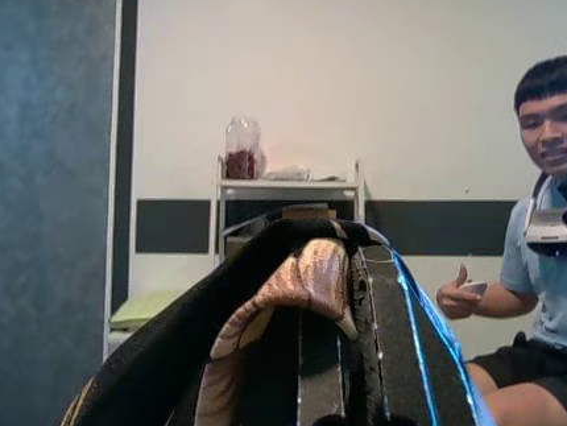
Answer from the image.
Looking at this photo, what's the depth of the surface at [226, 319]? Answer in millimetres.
90 millimetres.

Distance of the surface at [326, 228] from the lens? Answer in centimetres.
10.1 centimetres.

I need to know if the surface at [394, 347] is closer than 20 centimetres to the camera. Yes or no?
Yes.

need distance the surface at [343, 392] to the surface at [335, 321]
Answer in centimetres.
1.1 centimetres.

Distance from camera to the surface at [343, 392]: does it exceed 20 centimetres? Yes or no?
No.

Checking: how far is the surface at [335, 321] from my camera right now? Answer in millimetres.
78 millimetres.

